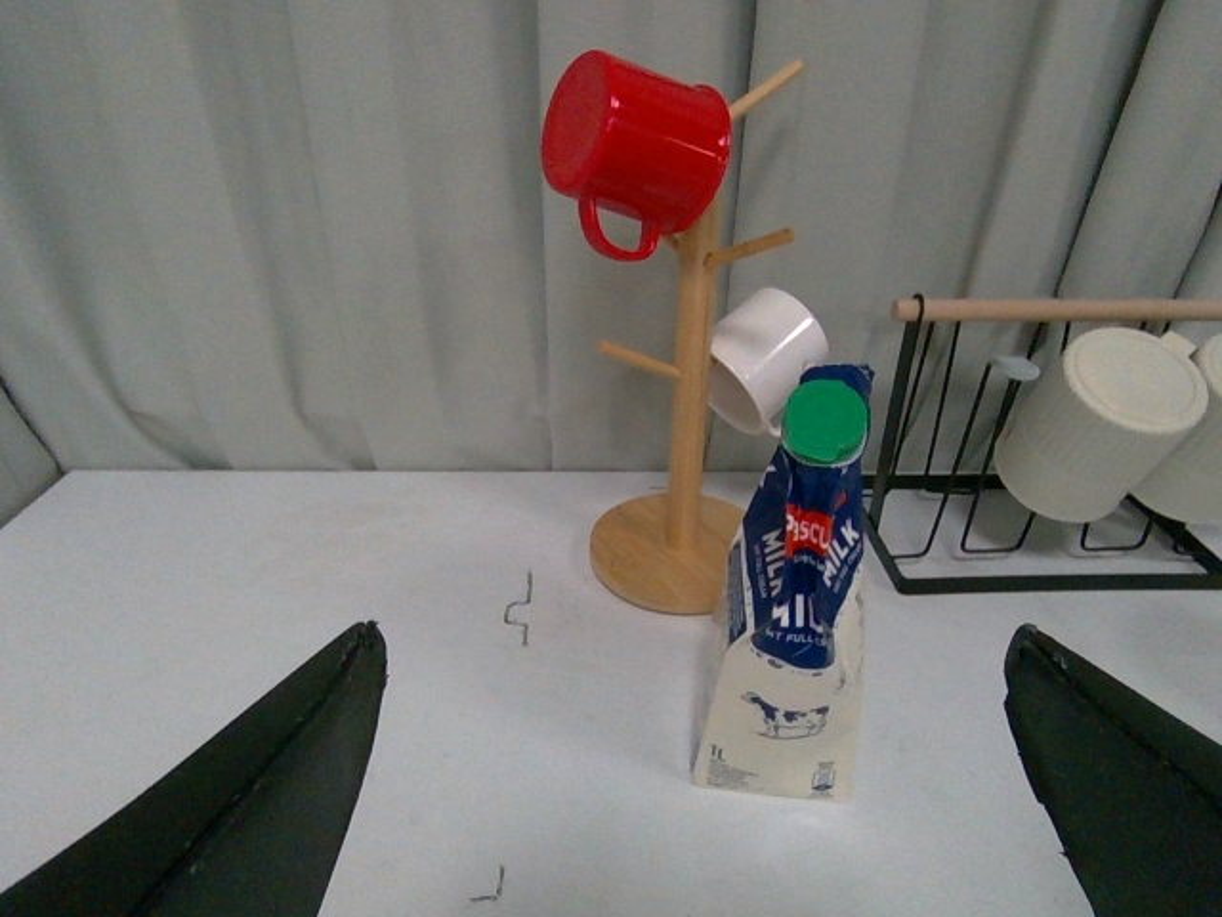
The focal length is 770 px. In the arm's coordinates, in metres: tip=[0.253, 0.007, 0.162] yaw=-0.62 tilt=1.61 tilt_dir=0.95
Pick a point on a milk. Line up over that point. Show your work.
Milk: pixel (793, 583)
Spot straight below the gripper: below the image
Error right in the image ≈ 0.064 m
Error up in the image ≈ 0.161 m
Image right, in the arm's axes = (cos(yaw), sin(yaw)) = (cos(-0.62), sin(-0.62)) = (0.814, -0.581)
Image up, in the arm's axes = (-sin(yaw), cos(yaw)) = (0.581, 0.814)
Move = error right × image right + error up × image up = 0.064 × (0.814, -0.581) + 0.161 × (0.581, 0.814) = (0.146, 0.094) m
New position = tip + move = (0.253, 0.007) + (0.146, 0.094) = (0.399, 0.101) m
Distance to move = √(0.146² + 0.094²) = 0.174 m
Lined up before moving (within 0.02 m)? 0.174 ≥ 0.02, so no
